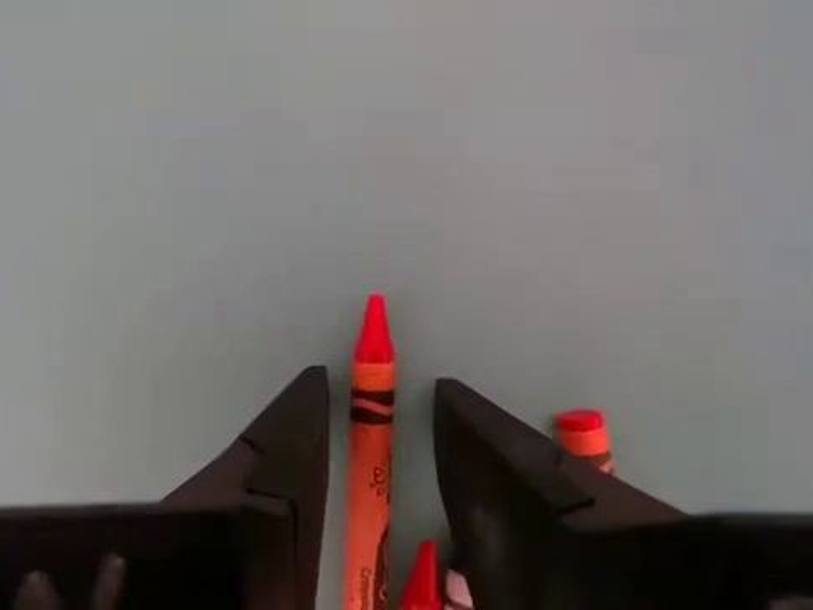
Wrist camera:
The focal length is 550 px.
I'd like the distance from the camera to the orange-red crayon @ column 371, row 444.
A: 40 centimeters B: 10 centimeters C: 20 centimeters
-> B
